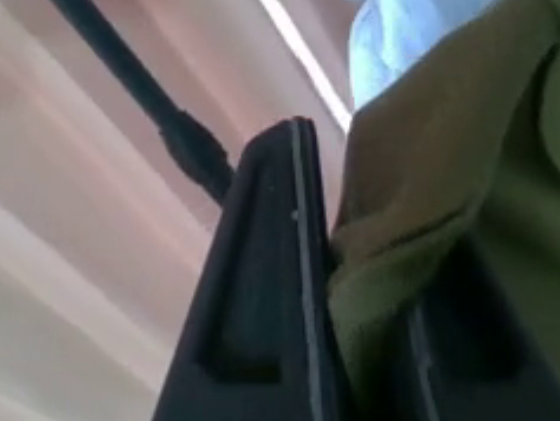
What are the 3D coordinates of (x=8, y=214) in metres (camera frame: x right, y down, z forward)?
(-0.301, 0.002, 0.843)

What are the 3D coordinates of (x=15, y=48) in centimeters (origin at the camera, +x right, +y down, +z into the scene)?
(-25.1, -15.4, 71.5)

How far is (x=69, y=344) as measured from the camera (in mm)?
1018

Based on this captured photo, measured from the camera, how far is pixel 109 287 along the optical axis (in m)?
0.97

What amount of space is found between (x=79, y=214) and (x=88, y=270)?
0.10 m

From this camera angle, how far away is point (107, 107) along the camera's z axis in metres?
0.79

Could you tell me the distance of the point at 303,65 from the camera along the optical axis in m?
0.84

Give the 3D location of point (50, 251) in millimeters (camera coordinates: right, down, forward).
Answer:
(-270, 47, 899)

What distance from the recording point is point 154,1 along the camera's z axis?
2.399ft

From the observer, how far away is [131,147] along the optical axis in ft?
2.73

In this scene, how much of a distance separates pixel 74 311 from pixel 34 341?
2.81 inches

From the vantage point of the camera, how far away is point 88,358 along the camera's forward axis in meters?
1.05

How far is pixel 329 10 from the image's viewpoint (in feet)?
2.63

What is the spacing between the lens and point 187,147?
52.0 cm

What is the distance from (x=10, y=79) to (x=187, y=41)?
17.6 centimetres
